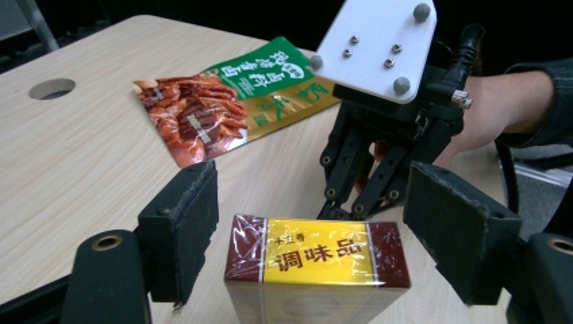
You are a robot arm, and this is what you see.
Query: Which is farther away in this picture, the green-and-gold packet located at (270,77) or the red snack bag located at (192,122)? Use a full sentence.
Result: Of the green-and-gold packet located at (270,77) and the red snack bag located at (192,122), the camera is farther from the green-and-gold packet.
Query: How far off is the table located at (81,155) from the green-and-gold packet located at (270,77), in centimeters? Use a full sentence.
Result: The segment joining the green-and-gold packet located at (270,77) and the table located at (81,155) has a length of 23.3 centimetres.
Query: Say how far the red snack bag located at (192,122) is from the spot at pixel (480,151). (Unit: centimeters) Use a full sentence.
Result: The segment joining the red snack bag located at (192,122) and the spot at pixel (480,151) has a length of 31.4 centimetres.
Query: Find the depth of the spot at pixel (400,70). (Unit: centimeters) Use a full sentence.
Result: The spot at pixel (400,70) lies at roughly 13.4 centimetres from the camera.
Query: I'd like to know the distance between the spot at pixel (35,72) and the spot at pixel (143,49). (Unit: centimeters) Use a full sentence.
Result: The distance of the spot at pixel (35,72) from the spot at pixel (143,49) is about 13.9 centimetres.
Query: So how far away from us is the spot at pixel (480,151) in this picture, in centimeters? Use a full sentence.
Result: Along the camera's viewing axis, the spot at pixel (480,151) is 31.7 centimetres out.
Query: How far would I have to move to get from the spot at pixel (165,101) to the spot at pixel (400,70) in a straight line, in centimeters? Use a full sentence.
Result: The 3D distance between the spot at pixel (165,101) and the spot at pixel (400,70) comes to 28.0 centimetres.
